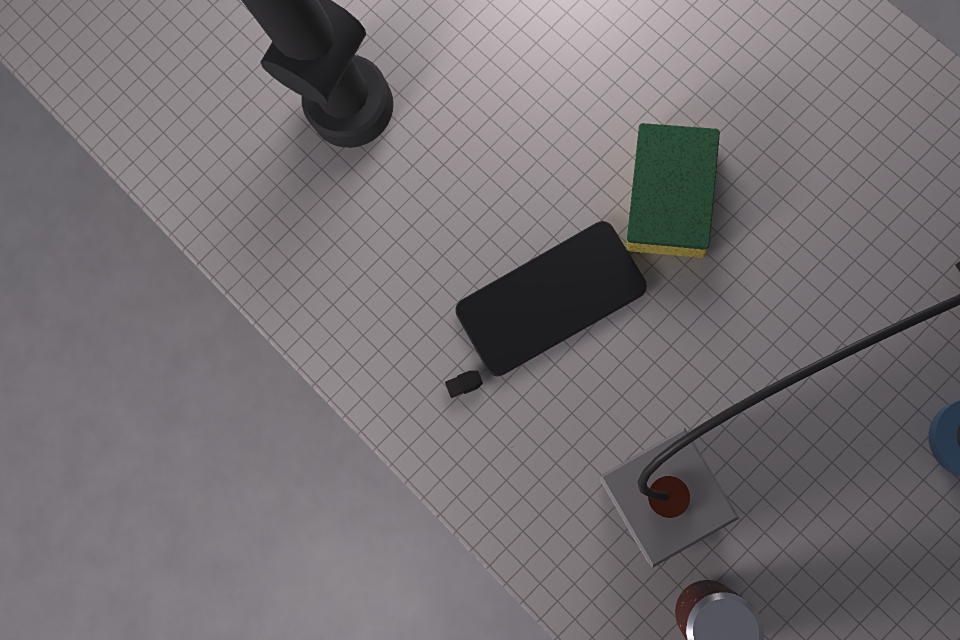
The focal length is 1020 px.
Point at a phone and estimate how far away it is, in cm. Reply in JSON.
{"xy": [550, 298], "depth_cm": 89.3}
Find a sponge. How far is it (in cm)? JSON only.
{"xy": [673, 190], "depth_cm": 86.8}
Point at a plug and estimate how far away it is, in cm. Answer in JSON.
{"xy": [464, 383], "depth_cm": 88.7}
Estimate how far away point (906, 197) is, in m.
0.88
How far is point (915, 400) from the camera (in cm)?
84.8
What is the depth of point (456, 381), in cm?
89.0
